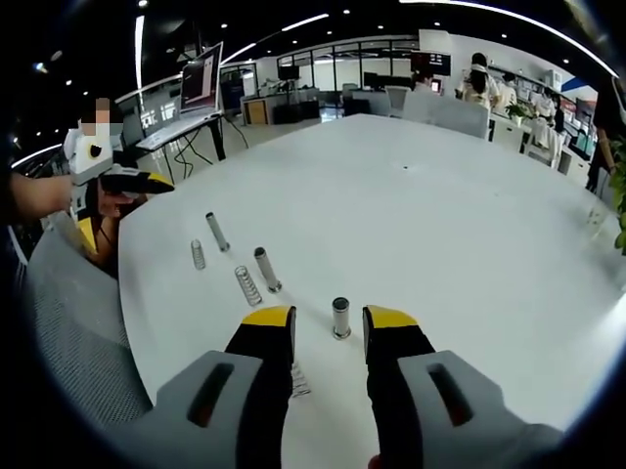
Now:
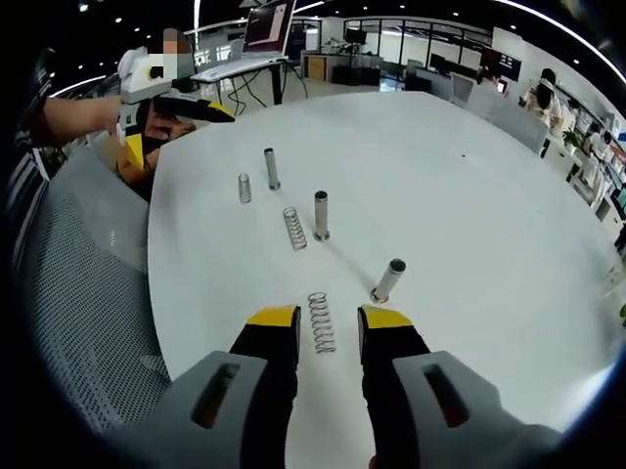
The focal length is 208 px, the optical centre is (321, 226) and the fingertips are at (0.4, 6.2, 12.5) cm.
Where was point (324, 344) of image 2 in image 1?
[298, 388]
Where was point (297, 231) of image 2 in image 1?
[251, 288]
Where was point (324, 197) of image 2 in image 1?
[262, 253]
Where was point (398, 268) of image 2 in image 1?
[342, 306]
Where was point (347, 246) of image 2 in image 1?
[299, 292]
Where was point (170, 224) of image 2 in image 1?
[138, 300]
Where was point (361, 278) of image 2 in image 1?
[319, 320]
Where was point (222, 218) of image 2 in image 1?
[182, 288]
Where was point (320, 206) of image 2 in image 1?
[262, 262]
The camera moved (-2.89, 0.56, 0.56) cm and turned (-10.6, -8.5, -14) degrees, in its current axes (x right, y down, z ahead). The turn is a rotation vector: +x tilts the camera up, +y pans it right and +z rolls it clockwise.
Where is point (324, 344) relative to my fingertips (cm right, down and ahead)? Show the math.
Same point in image 1: (298, 388)
Lens distortion: too large to triangulate
Depth by eye ≈ 14.5 cm
Right of the camera ≈ 0.2 cm
Down from the camera ≈ 9.4 cm
Offset = (right, down, depth) - fingertips = (0.2, 9.4, 14.5) - (0.4, 6.2, 12.5) = (-0.2, 3.2, 2.0) cm
Is that point where the fingertips would close? no
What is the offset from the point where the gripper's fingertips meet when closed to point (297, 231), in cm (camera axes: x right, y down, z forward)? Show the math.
Same point in image 1: (251, 288)
Lens distortion: too large to triangulate
Depth by eye ≈ 22.8 cm
Right of the camera = (x - centre x) × depth / focal length = (297 - 321) × 22.8 / 208 = -2.6 cm
Down from the camera = (y - centre y) × depth / focal length = (231 - 226) × 22.8 / 208 = 0.5 cm
Offset = (right, down, depth) - fingertips = (-2.6, 0.5, 22.8) - (0.4, 6.2, 12.5) = (-3.0, -5.7, 10.3) cm
Is that point where the fingertips would close? no
